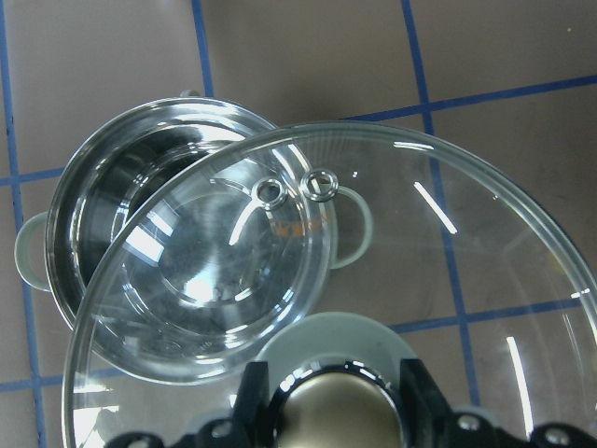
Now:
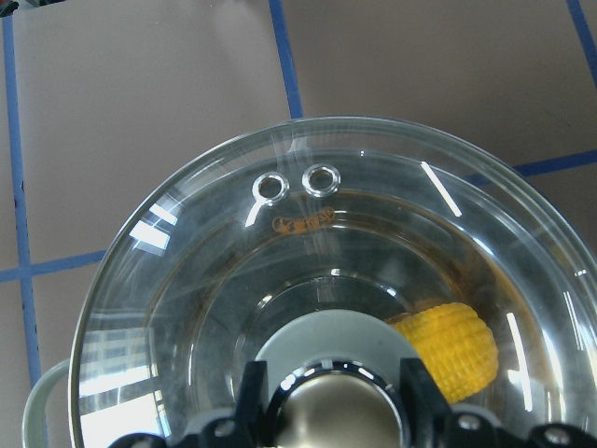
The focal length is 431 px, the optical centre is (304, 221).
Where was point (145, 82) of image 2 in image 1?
[100, 47]
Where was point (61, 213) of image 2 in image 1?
[39, 140]
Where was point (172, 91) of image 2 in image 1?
[119, 54]
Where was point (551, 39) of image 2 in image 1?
[385, 27]
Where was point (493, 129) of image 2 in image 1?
[340, 90]
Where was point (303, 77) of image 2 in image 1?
[212, 48]
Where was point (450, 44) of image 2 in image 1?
[315, 28]
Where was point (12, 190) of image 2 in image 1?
[5, 123]
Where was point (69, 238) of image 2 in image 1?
[45, 157]
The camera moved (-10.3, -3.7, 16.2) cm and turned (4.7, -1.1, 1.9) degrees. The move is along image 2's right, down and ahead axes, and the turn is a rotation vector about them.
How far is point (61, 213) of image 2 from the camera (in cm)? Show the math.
Match in image 1: (39, 140)
Lens distortion: small
Corrected for the turn = (39, 140) rotated by (-4.7, 1.1, -1.9) degrees = (51, 185)
Disparity in y = 185 - 213 = -28 px
Pixels from centre = 185 - 221 = -36 px
Depth = (focal length * move down - pixels from centre * move ahead) / disparity = (431 * (-3.7) - (-36) * 16.2) / (-28) = (-1594.7 - (-583.2)) / (-28) = -1011.5 / (-28) = 36.1 cm
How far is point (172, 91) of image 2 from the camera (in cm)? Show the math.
Match in image 1: (119, 54)
Lens distortion: small
Corrected for the turn = (119, 54) rotated by (-4.7, 1.1, -1.9) degrees = (129, 100)
Disparity in x = 129 - 172 = -43 px
Pixels from centre = 129 - 304 = -175 px
Depth = (focal length * move right - pixels from centre * move ahead) / disparity = (431 * (-10.3) - (-175) * 16.2) / (-43) = (-4439.3 - (-2835)) / (-43) = -1604.3 / (-43) = 37.3 cm
